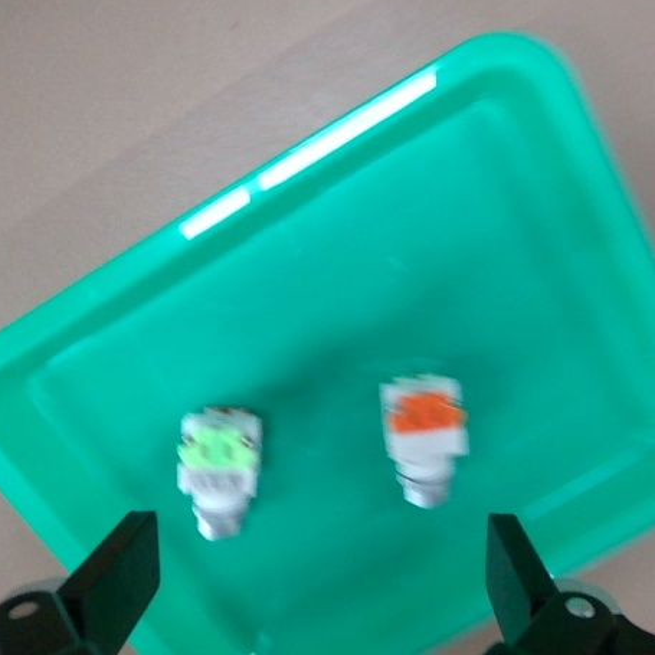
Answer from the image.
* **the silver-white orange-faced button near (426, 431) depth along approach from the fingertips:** 0.110 metres
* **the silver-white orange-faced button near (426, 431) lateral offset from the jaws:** 0.043 metres to the right
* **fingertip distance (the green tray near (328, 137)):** 0.163 metres
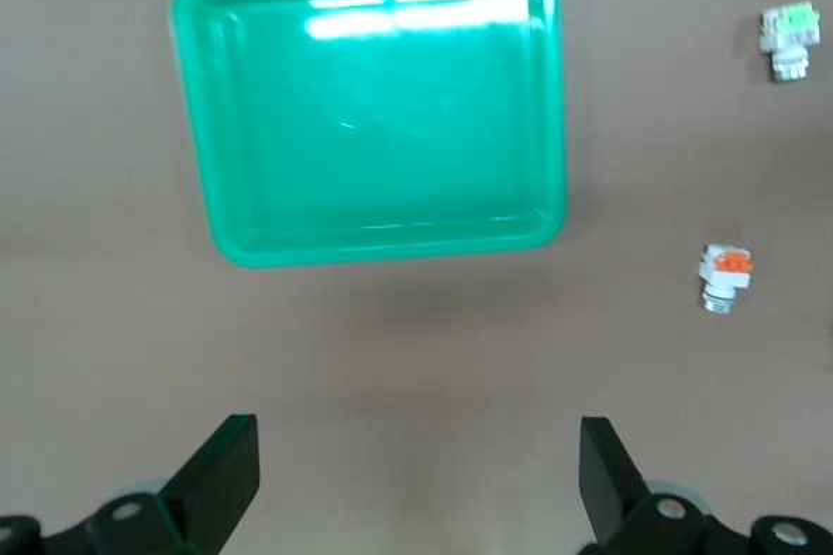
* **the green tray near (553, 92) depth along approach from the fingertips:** 0.334 metres
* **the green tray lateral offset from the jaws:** 0.096 metres to the right
